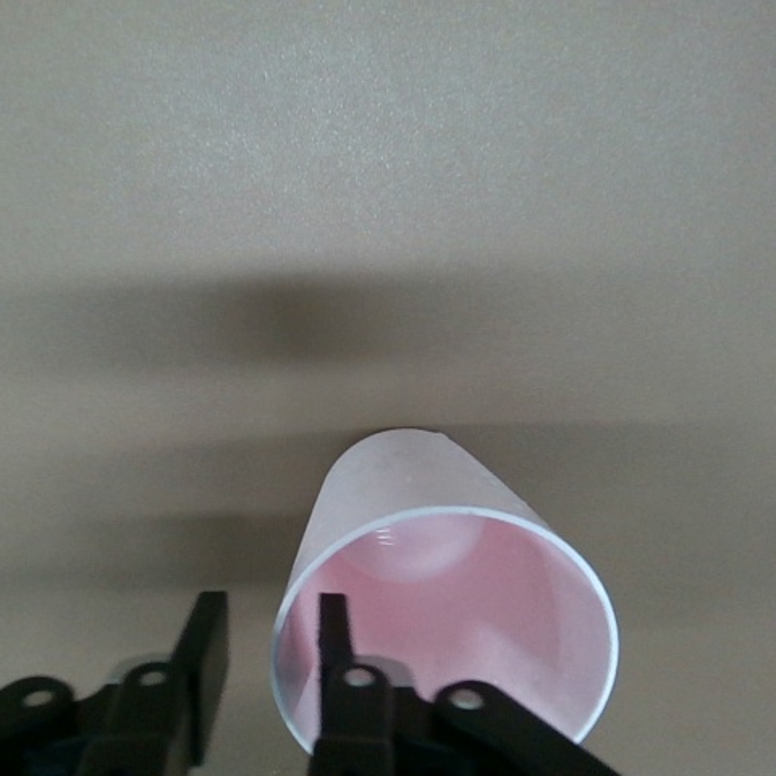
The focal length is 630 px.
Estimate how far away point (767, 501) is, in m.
0.215
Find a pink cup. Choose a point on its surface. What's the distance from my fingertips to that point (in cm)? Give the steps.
Where the fingertips would meet: pixel (271, 631), depth ≈ 16.4 cm
Pink cup: pixel (461, 586), depth ≈ 20.4 cm
Ahead = object depth - fingertip depth = 20.4 - 16.4 = 4.0 cm
Right of the fingertips ≈ 6.0 cm
Down from the fingertips ≈ 0.0 cm
Total distance = √(ahead² + right² + down²) = √(4.0² + 6.0² + 0.0²) = 7.2 cm
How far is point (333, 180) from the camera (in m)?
0.188
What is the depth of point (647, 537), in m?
0.220
